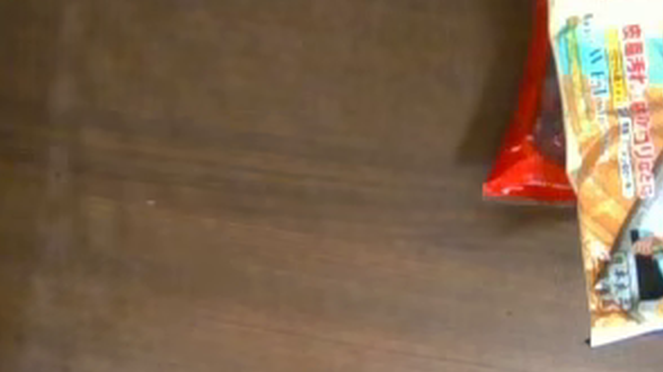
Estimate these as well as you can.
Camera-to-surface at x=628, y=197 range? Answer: 32.8 centimetres.
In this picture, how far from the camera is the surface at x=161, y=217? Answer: 38.9 centimetres.
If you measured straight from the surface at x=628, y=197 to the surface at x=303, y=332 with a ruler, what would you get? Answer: 17.7 centimetres.
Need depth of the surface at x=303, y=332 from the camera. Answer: 39.5 centimetres.
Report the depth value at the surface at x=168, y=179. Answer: 38.7 centimetres.
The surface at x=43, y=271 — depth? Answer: 38.9 centimetres.
